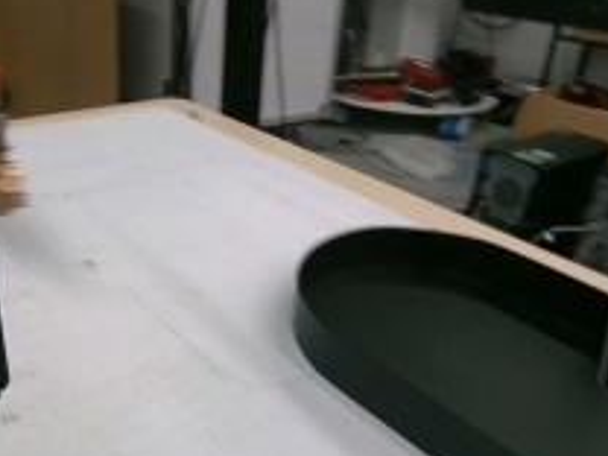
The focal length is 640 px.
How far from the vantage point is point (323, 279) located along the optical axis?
0.406 meters

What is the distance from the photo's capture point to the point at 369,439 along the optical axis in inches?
11.46

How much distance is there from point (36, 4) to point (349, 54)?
1.742 meters

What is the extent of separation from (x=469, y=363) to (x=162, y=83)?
2.204 meters

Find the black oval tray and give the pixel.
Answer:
(431, 372)

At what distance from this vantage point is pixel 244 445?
27.7 cm

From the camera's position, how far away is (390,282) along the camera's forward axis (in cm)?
42.1

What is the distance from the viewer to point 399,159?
8.862 feet

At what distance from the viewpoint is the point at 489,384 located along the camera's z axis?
33.7 centimetres

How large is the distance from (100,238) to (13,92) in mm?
1713

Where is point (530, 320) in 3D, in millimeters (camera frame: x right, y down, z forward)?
(133, 55, 394)

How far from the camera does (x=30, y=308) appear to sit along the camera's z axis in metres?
0.351

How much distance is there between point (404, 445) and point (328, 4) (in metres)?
2.583

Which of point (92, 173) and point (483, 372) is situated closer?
point (483, 372)

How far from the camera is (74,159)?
56.8cm

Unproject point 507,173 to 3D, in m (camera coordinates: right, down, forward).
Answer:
(0.512, -0.138, 1.692)

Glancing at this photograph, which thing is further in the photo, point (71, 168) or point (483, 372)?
point (71, 168)

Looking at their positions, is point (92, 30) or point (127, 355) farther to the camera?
point (92, 30)
